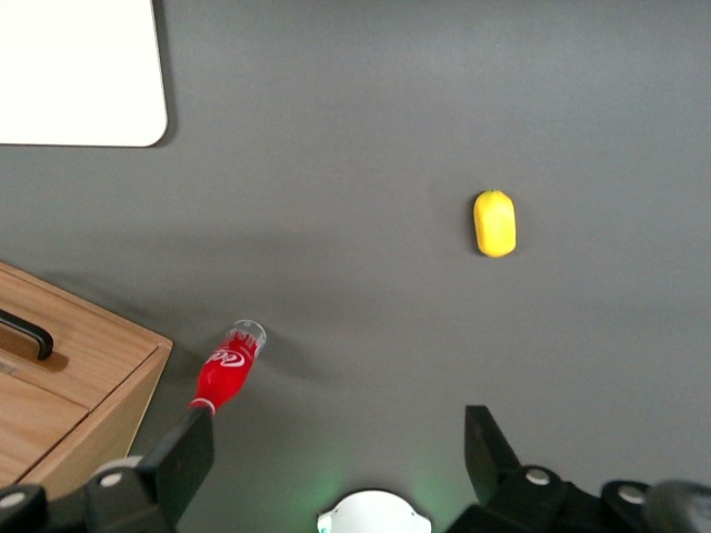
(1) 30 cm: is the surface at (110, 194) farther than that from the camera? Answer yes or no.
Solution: Yes
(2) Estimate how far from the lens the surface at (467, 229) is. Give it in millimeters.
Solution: About 547 mm
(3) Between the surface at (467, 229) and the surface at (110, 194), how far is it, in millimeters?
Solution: About 462 mm
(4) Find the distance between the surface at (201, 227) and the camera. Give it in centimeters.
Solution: About 56.0 cm
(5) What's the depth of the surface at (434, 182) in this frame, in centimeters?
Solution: About 52.9 cm
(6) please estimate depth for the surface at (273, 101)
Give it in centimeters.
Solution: About 50.4 cm
